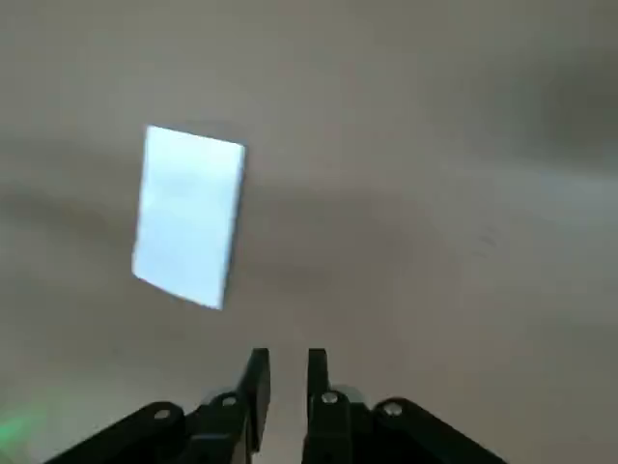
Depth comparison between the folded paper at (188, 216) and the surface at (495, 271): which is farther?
Looks like the folded paper at (188, 216).
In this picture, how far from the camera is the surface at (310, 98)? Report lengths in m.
The depth is 0.429 m.
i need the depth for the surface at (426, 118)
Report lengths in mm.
Estimated at 394 mm.
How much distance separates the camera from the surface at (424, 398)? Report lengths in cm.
The depth is 43.4 cm.
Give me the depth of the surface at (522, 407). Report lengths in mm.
It's about 402 mm away.
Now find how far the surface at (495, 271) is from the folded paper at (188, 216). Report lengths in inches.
Best guess: 14.9 in.
